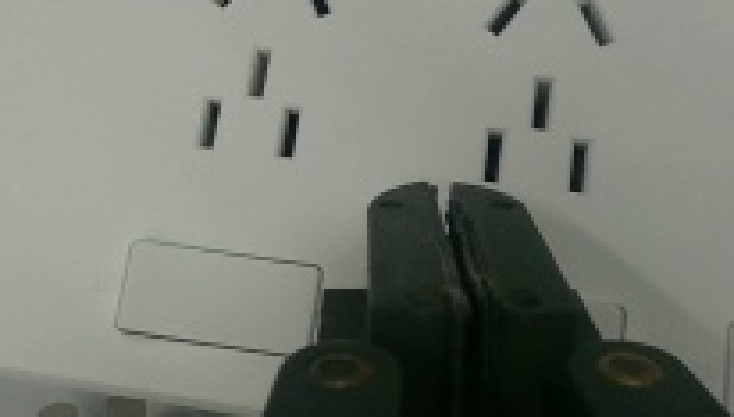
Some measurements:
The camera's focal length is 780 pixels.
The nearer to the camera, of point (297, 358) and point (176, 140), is point (297, 358).
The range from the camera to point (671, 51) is 0.117 m.
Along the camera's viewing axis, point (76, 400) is 0.130 m out.
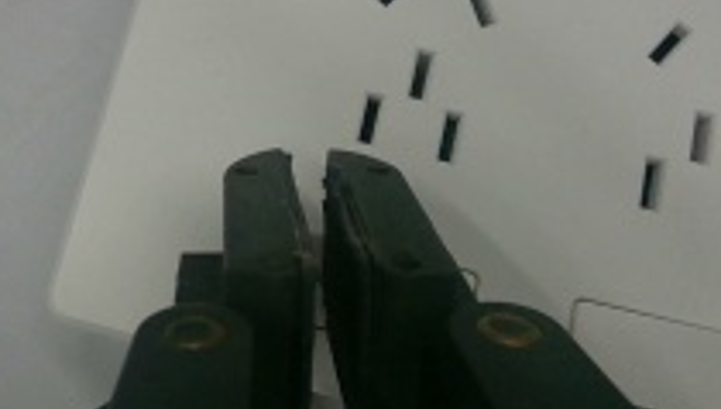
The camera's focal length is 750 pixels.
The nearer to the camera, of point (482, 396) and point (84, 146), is point (482, 396).
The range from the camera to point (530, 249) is 0.120 m.
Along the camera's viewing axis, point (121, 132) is 0.117 m out.
